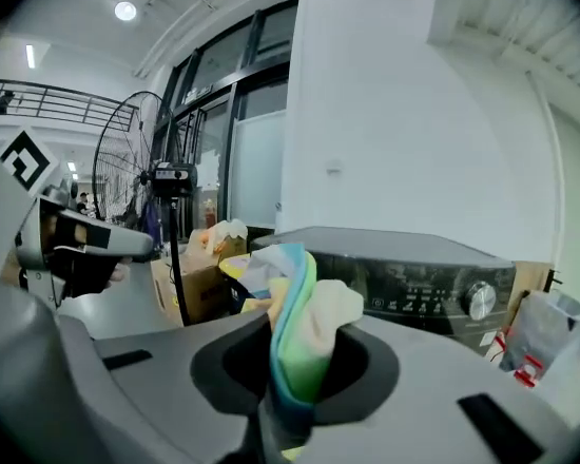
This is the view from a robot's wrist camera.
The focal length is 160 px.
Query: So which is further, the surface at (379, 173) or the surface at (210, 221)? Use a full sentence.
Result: Out of the surface at (379, 173) and the surface at (210, 221), the one further from the camera is the surface at (210, 221).
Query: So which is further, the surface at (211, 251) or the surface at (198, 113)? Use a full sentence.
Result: Out of the surface at (211, 251) and the surface at (198, 113), the one further from the camera is the surface at (198, 113).
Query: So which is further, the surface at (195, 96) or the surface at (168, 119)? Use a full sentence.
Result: Out of the surface at (195, 96) and the surface at (168, 119), the one further from the camera is the surface at (168, 119).
